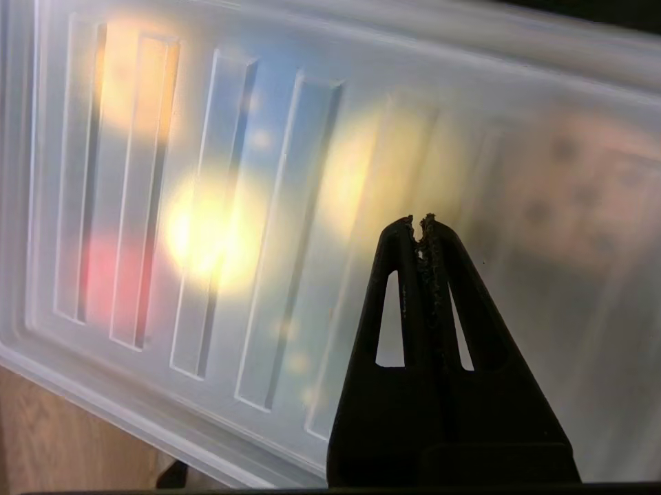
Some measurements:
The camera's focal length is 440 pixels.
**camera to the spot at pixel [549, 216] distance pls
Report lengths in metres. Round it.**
Approximately 0.13 metres.

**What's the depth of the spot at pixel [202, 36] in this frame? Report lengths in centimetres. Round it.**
Approximately 16 centimetres.

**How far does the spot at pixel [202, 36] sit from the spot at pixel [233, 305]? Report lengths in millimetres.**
Just about 98 millimetres.

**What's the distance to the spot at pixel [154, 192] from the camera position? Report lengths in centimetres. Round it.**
Its depth is about 18 centimetres.

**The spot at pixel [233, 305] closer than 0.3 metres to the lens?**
Yes.

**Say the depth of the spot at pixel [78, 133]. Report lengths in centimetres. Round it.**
Estimated at 18 centimetres.

